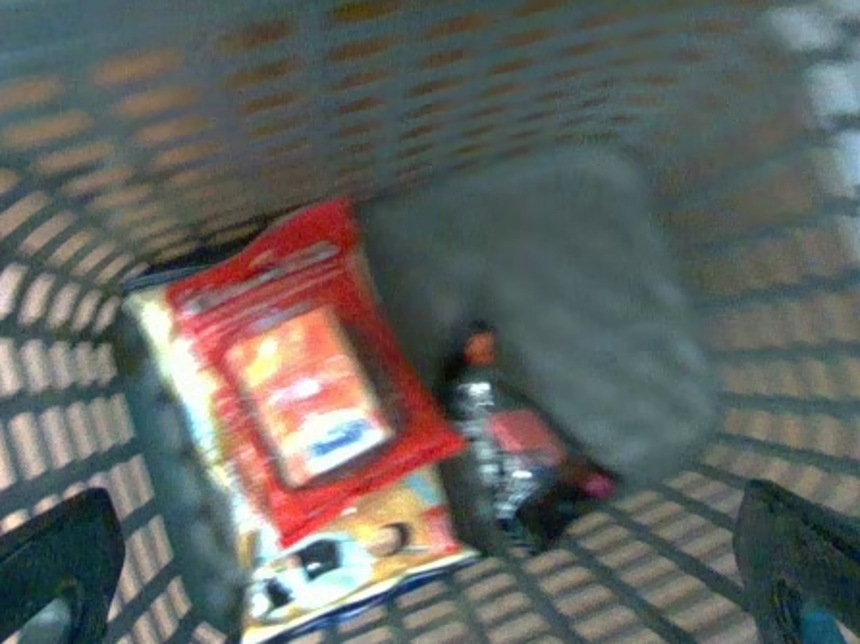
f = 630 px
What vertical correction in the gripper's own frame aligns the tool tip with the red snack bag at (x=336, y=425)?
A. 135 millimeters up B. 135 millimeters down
B
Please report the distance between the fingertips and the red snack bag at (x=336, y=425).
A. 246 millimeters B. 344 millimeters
A
